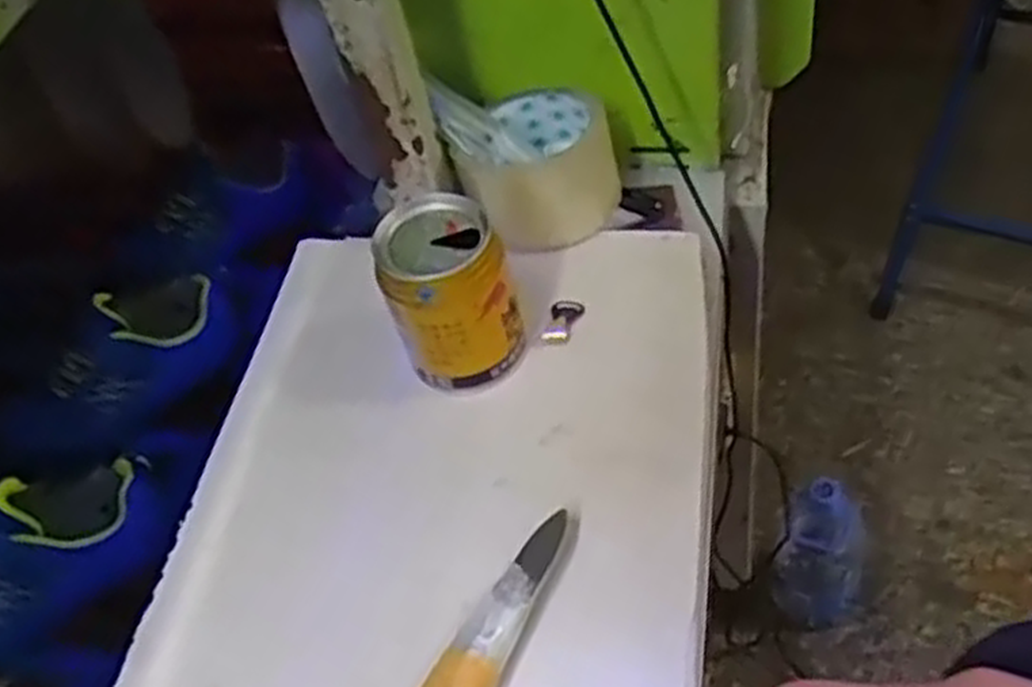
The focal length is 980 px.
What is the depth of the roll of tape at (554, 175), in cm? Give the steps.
Edge pixels: (456, 171), (619, 171)
True size: about 9.9 cm
Size in the image = 619 - 456 = 163 px
Depth = focal length * true size / size in the image = 980 * 9.9 / 163 = 59.5 cm
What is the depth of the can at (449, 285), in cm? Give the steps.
Edge pixels: (413, 199), (492, 382)
True size: about 10.4 cm
Size in the image = sqrt((492 - 413)^2 + (382 - 199)^2) = 199 px
Depth = focal length * true size / size in the image = 980 * 10.4 / 199 = 51.2 cm
